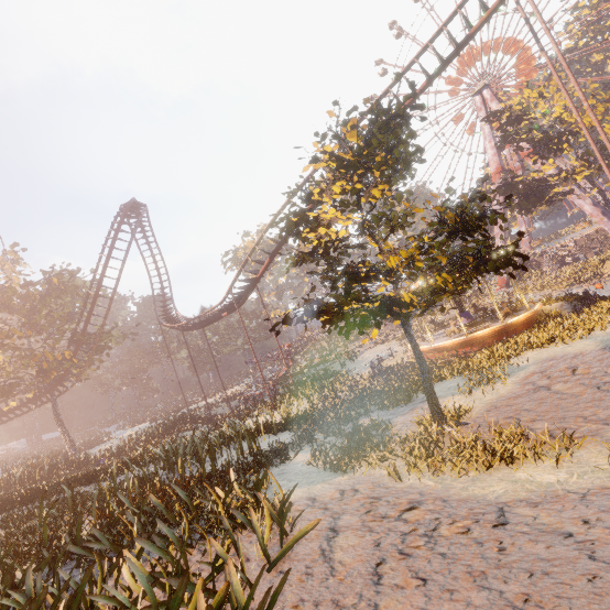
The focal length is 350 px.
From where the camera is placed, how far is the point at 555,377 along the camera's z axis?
950 centimetres

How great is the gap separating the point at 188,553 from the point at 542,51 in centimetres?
2401

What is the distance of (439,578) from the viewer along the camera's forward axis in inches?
126

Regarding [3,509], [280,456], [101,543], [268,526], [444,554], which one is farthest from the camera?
[3,509]

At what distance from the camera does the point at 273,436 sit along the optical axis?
13827mm

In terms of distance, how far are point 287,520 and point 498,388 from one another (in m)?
7.58

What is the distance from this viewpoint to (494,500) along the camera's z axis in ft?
16.0

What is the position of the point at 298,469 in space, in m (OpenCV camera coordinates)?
(-0.17, 3.90, 8.60)

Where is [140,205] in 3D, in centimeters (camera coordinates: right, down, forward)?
(-1740, -1056, 3598)

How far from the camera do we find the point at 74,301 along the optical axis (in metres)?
36.6

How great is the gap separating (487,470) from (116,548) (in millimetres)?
6122

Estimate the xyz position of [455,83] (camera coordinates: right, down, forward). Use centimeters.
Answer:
(2236, -3330, 5214)

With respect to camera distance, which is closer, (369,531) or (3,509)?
(369,531)

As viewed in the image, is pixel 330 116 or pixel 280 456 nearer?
pixel 330 116

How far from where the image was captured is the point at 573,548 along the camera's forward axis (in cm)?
326

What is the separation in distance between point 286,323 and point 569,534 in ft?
19.8

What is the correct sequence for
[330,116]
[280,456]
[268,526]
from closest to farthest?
[268,526] → [330,116] → [280,456]

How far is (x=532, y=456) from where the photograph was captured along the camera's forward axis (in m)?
6.20

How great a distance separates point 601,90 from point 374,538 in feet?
143

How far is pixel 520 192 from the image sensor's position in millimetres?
34665

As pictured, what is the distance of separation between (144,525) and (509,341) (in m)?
14.0

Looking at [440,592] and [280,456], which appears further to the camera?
[280,456]

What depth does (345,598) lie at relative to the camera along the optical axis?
10.5 feet
